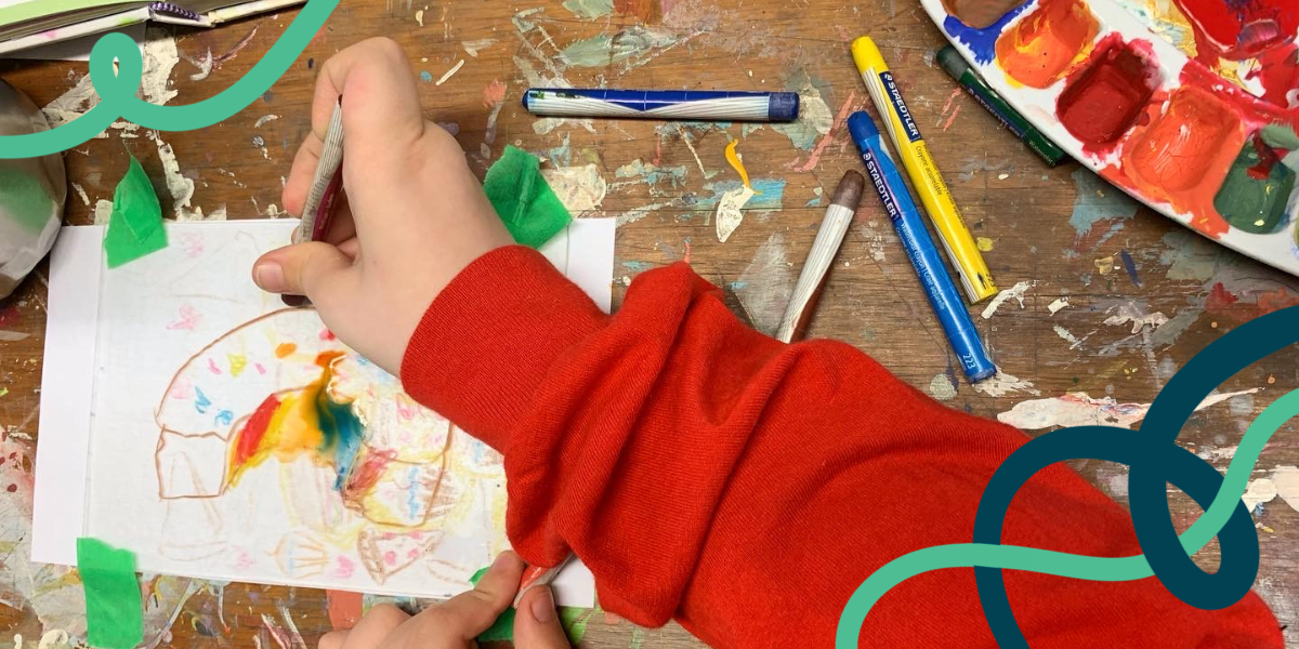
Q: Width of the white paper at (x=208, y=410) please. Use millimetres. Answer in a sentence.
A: The estimated width of the white paper at (x=208, y=410) is 143 millimetres.
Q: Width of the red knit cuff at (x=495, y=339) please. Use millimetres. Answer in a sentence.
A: The estimated width of the red knit cuff at (x=495, y=339) is 58 millimetres.
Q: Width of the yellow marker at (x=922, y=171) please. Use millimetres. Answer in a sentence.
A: The estimated width of the yellow marker at (x=922, y=171) is 9 millimetres.
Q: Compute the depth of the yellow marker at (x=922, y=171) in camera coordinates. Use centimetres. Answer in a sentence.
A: The distance from the camera to the yellow marker at (x=922, y=171) is 30.6 centimetres.
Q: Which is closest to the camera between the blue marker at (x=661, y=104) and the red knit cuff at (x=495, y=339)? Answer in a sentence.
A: Measured from the camera, the closer of the blue marker at (x=661, y=104) and the red knit cuff at (x=495, y=339) is the red knit cuff.
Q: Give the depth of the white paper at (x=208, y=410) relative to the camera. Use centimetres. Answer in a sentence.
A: From the lens, the white paper at (x=208, y=410) is about 34.6 centimetres away.
